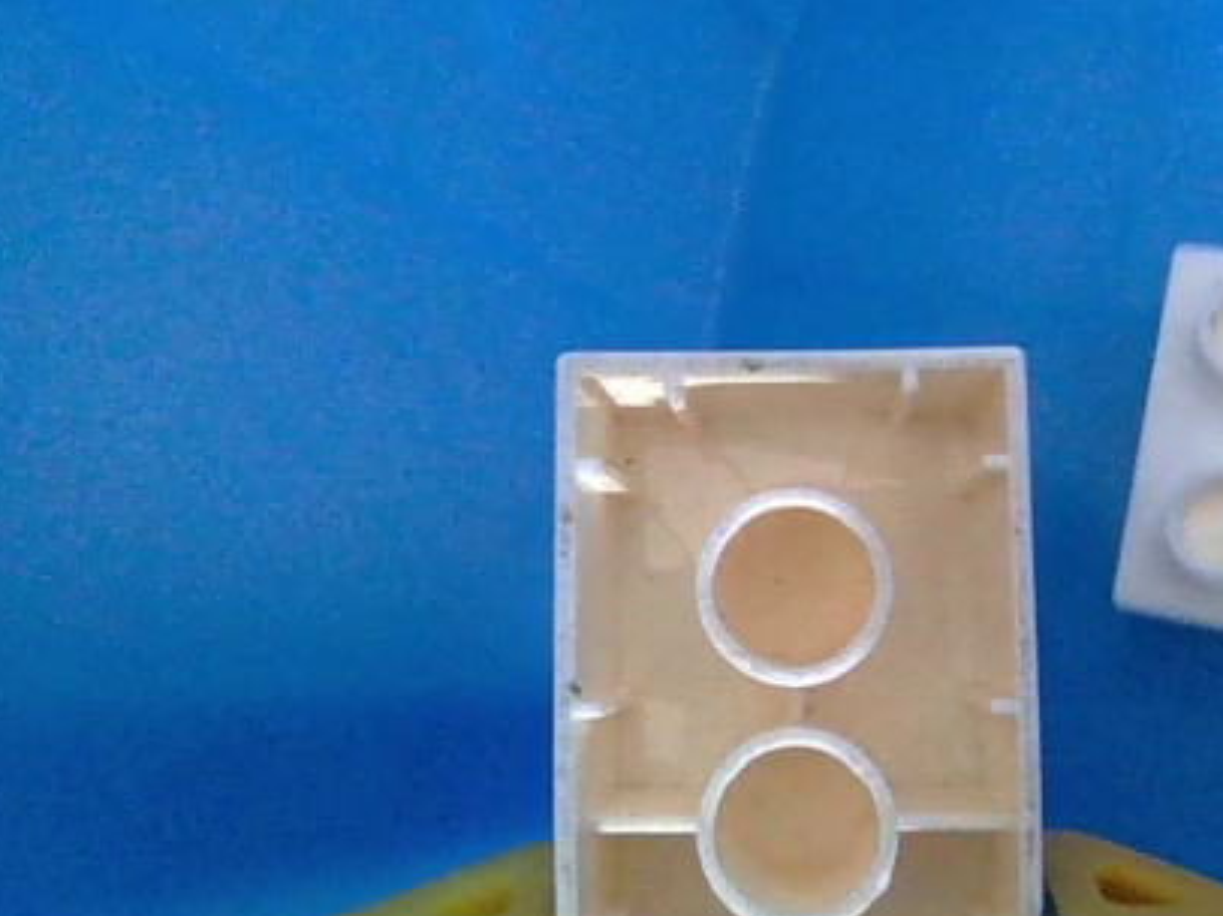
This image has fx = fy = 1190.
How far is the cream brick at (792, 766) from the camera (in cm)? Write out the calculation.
Real span ≈ 3.1 cm
Edges: (560, 771), (1038, 762)
Span in the image = √((1038 − 560)² + (771 − 762)²) = 478 px
Depth = focal length × real span / span in the image = 1190 × 3.1 / 478 = 7.7 cm
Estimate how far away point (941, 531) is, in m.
0.08
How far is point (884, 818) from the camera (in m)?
0.07
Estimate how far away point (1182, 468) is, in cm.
9.8
